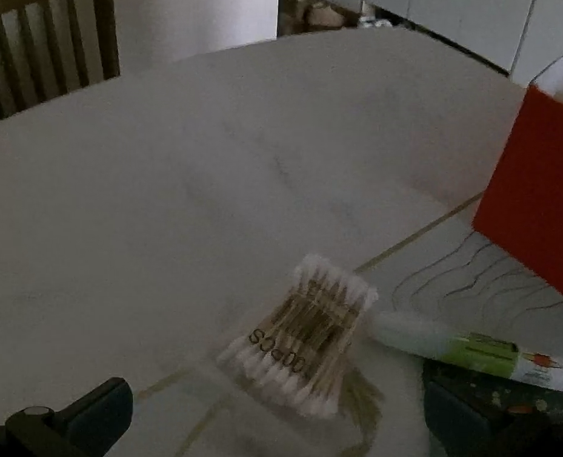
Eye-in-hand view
Q: camera to the table at (53, 209) distance pls
1. 38.5 inches 2. 10.7 inches 3. 20.3 inches
A: 2
Q: Estimate the camera's range to the tube at (483, 351).
1. 35.2 inches 2. 12.9 inches 3. 7.8 inches 4. 21.3 inches
A: 3
Q: Please report the distance between the lens and point (468, 40).
1. 75.5 inches 2. 51.0 inches
A: 1
Q: Is point (13, 235) nearer to the camera than point (99, 3), or the other way round?
1. point (13, 235) 2. point (99, 3)
A: 1
Q: Checking: how far is point (558, 76) from my camera right now?
1. 1.2 inches 2. 5.0 inches 3. 10.3 inches 4. 2.5 inches
A: 3
